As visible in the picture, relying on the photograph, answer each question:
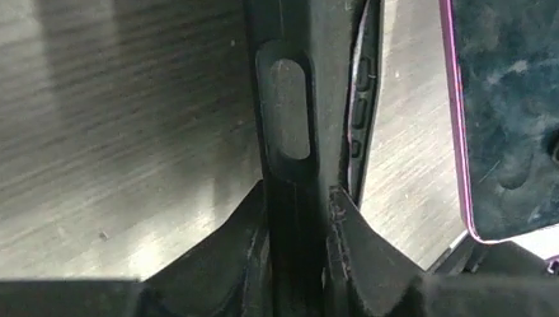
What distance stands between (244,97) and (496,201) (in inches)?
4.66

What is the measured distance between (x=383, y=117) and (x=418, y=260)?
19.5cm

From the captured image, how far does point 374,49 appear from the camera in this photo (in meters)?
0.163

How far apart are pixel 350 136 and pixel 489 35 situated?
6.1 cm

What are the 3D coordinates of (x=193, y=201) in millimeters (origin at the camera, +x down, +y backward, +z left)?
(12, -154, 23)

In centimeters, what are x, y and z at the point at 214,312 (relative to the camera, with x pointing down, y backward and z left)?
(1.8, -6.5, 0.7)

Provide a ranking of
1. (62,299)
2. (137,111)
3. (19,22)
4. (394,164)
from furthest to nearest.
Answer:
(394,164)
(137,111)
(19,22)
(62,299)

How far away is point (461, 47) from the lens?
0.182 m

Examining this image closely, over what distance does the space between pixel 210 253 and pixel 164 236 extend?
5.8 centimetres

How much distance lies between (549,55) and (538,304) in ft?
0.584

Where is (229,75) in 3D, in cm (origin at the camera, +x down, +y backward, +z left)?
(-2.1, -13.7, 1.2)

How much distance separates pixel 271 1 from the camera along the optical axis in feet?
0.250

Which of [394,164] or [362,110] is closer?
[362,110]

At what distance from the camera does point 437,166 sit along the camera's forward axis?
31.5cm

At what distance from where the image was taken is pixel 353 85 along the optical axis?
0.537ft

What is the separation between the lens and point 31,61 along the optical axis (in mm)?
97

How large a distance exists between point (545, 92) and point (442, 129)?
0.099m

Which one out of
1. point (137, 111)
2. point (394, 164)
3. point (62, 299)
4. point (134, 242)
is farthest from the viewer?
point (394, 164)

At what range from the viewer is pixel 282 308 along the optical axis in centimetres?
11.7

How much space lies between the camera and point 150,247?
150mm

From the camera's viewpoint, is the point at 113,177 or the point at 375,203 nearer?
the point at 113,177

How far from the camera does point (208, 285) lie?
0.265 feet

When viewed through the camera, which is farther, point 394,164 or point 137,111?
point 394,164
